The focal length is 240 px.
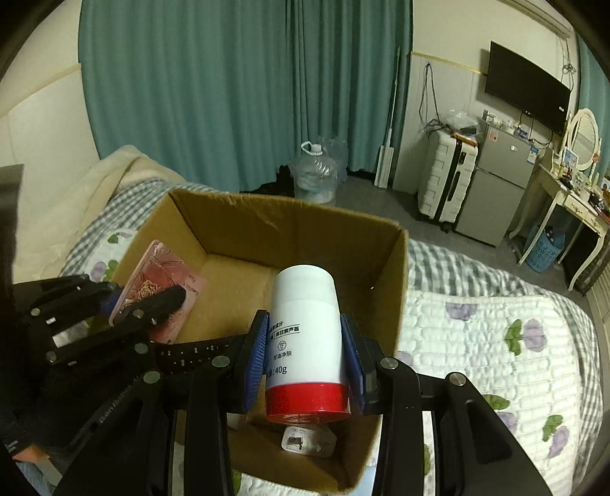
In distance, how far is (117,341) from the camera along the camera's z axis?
0.275 feet

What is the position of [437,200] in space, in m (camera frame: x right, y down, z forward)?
(0.858, -0.360, 1.321)

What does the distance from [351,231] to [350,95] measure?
1862mm

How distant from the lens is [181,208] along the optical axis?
21.0 centimetres

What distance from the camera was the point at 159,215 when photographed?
0.619ft

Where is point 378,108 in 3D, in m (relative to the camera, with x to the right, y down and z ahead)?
(0.571, -1.152, 1.502)

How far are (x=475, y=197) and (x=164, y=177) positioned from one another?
1.617 metres

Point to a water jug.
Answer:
(314, 174)

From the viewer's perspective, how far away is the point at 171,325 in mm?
151

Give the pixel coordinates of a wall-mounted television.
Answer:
[527, 88]

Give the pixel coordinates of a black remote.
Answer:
(190, 352)

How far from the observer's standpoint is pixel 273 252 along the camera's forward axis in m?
0.242

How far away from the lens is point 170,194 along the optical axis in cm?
19.5

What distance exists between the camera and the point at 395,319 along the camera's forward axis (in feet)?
0.442

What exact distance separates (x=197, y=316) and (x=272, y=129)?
1691 millimetres

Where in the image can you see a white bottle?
[305, 324]

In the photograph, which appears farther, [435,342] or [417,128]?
[417,128]

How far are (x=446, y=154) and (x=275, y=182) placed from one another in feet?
4.160

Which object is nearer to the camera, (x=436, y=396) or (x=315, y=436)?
(x=436, y=396)

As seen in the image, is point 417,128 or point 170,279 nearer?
point 170,279

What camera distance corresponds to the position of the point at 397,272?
15.5 centimetres

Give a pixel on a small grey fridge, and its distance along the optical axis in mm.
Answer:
(492, 187), 1075 mm

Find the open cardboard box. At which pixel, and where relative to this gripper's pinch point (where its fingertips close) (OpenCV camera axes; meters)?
[289,237], offset (-0.015, -0.054, 0.083)
